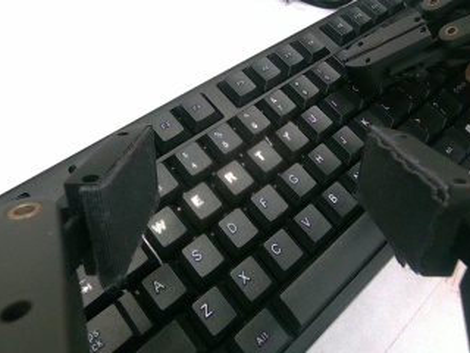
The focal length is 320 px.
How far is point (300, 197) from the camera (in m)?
0.147
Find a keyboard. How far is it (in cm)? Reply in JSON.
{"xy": [263, 250], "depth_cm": 13.5}
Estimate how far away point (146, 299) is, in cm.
12.2
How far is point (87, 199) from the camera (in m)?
0.072
